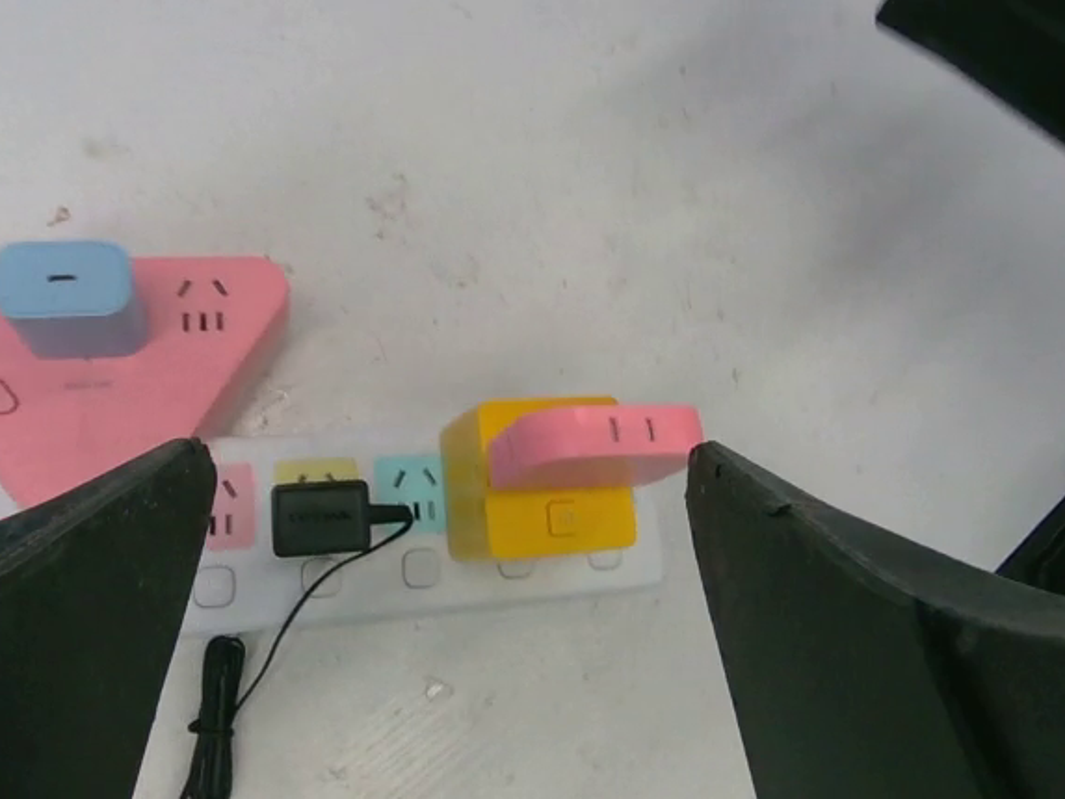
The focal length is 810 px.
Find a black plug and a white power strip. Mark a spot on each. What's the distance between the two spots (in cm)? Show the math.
Black plug: pixel (322, 511), depth ~ 28.7 cm
White power strip: pixel (404, 580), depth ~ 33.7 cm
Difference across the image ~ 4.5 cm
Depth difference = 33.7 - 28.7 = 5.0 cm
Distance = sqrt(difference across the image**2 + depth difference**2) = sqrt(4.5**2 + 5.0**2) = 6.7 cm
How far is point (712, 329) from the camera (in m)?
0.439
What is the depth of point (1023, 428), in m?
0.479
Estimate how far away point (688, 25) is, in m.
0.484
